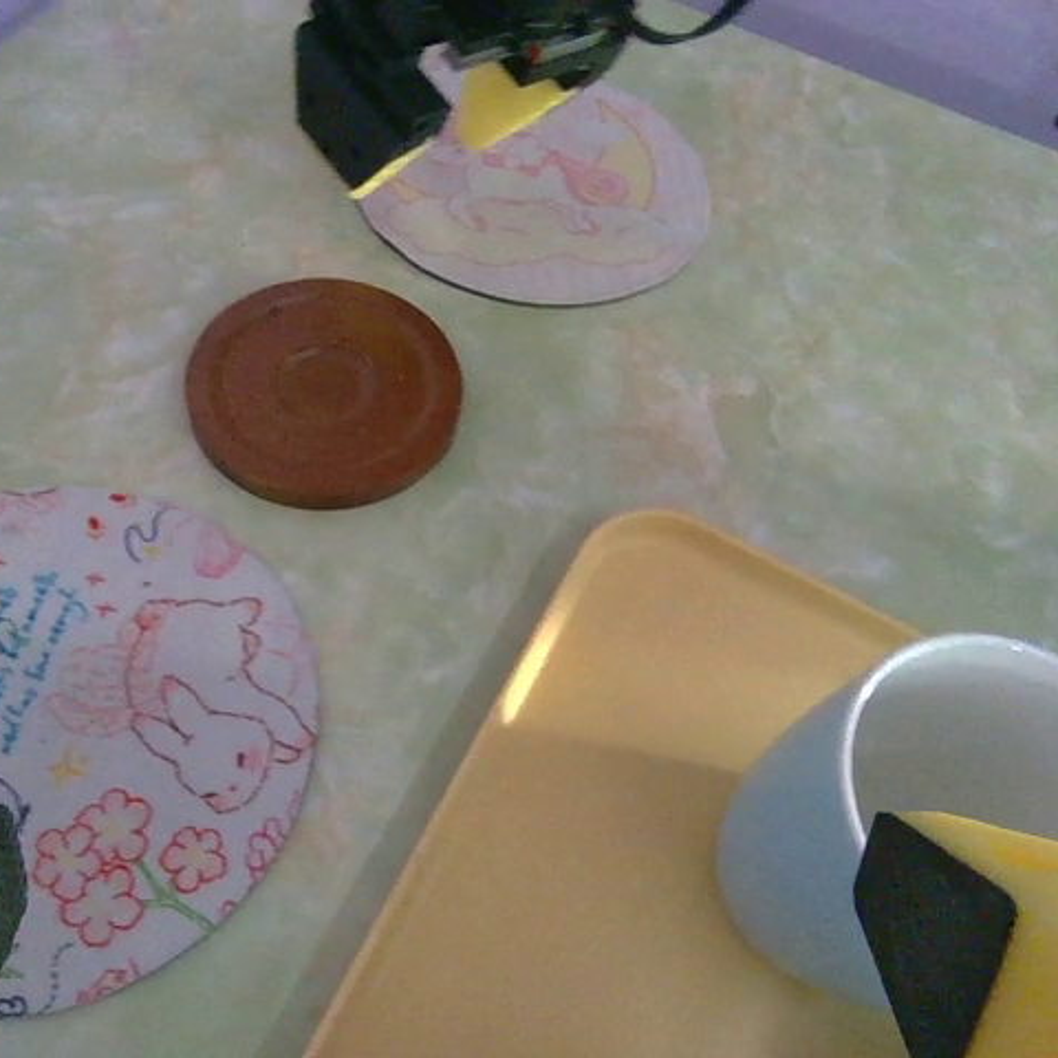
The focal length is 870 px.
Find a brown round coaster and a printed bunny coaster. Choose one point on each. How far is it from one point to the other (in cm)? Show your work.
Brown round coaster: pixel (325, 386), depth ≈ 34.6 cm
Printed bunny coaster: pixel (65, 655), depth ≈ 28.9 cm
Offset across the image ≈ 12.8 cm
Depth offset = 34.6 - 28.9 = 5.7 cm
Straight-line distance = √(offset across the image² + depth offset²) = √(12.8² + 5.7²) = 14.0 cm
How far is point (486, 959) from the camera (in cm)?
25.3
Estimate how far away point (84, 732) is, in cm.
27.7
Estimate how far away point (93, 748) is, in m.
0.28
